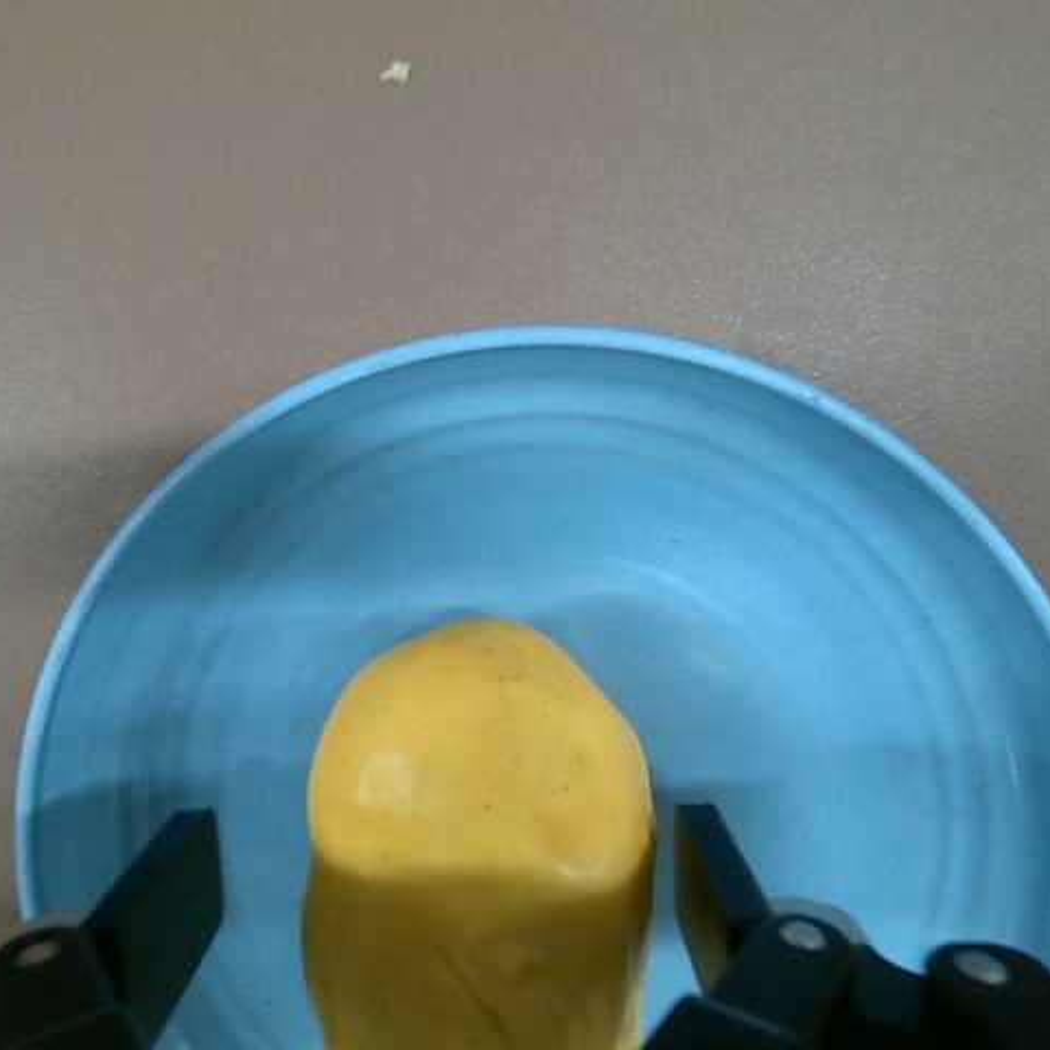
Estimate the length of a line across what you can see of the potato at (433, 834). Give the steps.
True size ~ 5.5 cm
Endpoints: (311, 834), (657, 834)
Size in pixels = 657 - 311 = 346 px
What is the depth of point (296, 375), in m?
0.168
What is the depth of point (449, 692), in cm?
13.0
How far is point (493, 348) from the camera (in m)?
0.145
